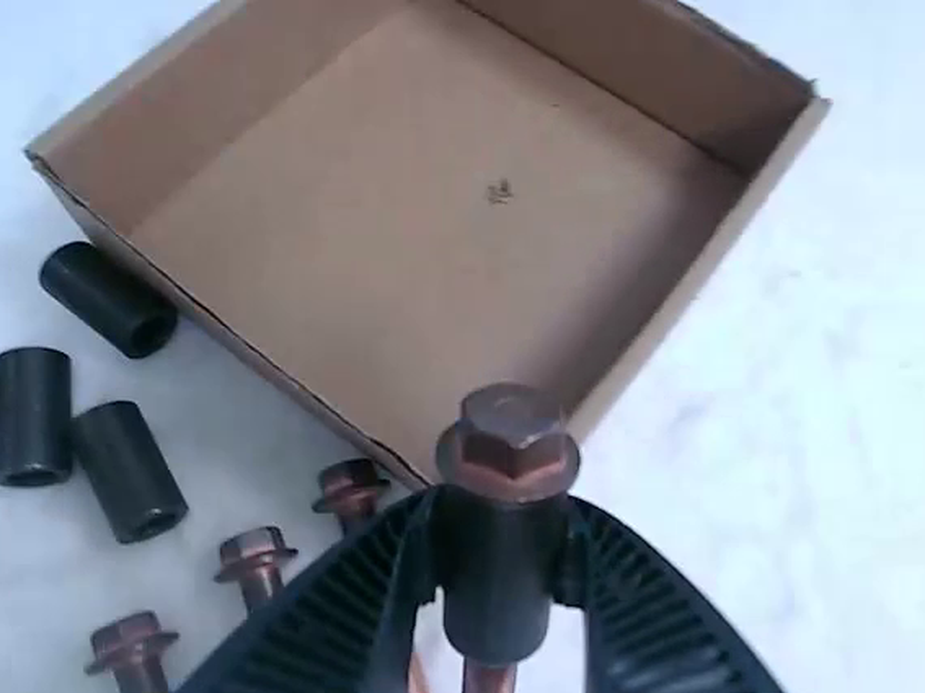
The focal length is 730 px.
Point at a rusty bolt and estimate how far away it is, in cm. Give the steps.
Pixel: (509, 449)
Edge pixels: (457, 422), (578, 470)
Apparent size = √((578 − 457)² + (470 − 422)²) = 130 px
Real size ≈ 2.0 cm
Depth = focal length × real size / apparent size = 730 × 2.0 / 130 = 11.2 cm
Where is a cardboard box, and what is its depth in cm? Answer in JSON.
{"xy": [418, 203], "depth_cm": 23.5}
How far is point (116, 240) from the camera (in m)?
0.182
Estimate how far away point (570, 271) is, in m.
0.231
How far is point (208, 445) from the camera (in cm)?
20.3
